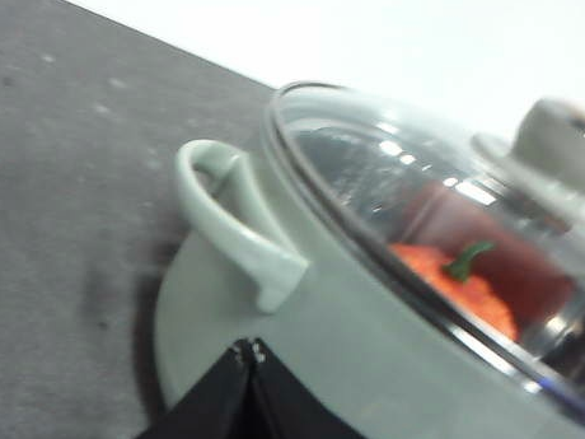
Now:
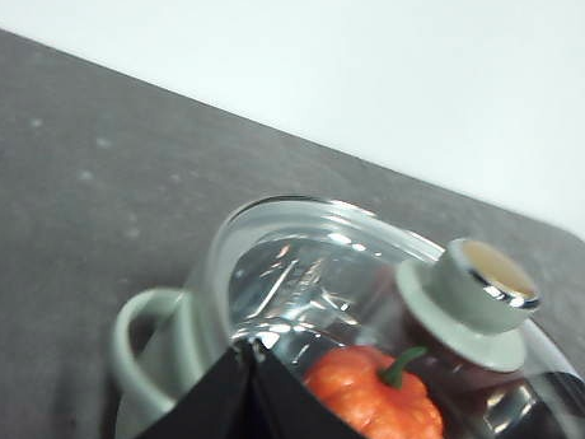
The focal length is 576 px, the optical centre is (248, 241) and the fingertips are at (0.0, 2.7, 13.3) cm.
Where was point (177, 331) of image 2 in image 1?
[242, 189]
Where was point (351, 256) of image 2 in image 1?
[398, 169]
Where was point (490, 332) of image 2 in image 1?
out of view
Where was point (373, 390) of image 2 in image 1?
[438, 280]
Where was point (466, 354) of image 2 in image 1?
[560, 215]
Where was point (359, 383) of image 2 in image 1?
[424, 273]
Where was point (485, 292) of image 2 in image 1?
out of view
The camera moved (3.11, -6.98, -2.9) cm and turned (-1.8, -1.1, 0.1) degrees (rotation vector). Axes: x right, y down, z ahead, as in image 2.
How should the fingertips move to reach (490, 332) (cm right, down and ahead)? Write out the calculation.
Same point in image 1: out of view, so can't triangulate
Depth by eye ≈ 26.1 cm
Right of the camera = (x − centre x) × depth ÷ focal length = (490 − 248) × 26.1 ÷ 576 = 11.0 cm
Down from the camera = (y − centre y) × depth ÷ focal length = (332 − 241) × 26.1 ÷ 576 = 4.1 cm
Offset = (right, down, depth) − fingertips = (11.0, 4.1, 26.1) − (0.0, 2.7, 13.3) = (11.0, 1.4, 12.8) cm
If I closed now, would that point be between the fingertips? no
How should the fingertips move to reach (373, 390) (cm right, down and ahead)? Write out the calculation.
Same point in image 1: (438, 280)
Lens distortion: small
Corrected for the turn = (438, 280) rotated by (1.8, 1.1, -0.1) degrees = (450, 262)
Shift in y = 262 − 390 = -128 px
Pixels from centre = 262 − 241 = 21 px
Depth = (focal length × move down − pixels from centre × move ahead) ÷ shift = (576 × (-6.98) − 21 × (-2.9)) ÷ (-128) = (-4020.48 − (-60.9)) ÷ (-128) = -3959.58 ÷ (-128) = 30.9 cm
Right of the camera = (x − centre x) × depth ÷ focal length = (373 − 248) × 30.9 ÷ 576 = 6.7 cm
Down from the camera = (y − centre y) × depth ÷ focal length = (390 − 241) × 30.9 ÷ 576 = 8.0 cm
Offset = (right, down, depth) − fingertips = (6.7, 8.0, 30.9) − (0.0, 2.7, 13.3) = (6.7, 5.3, 17.6) cm
If I closed now, would that point be between the fingertips? no
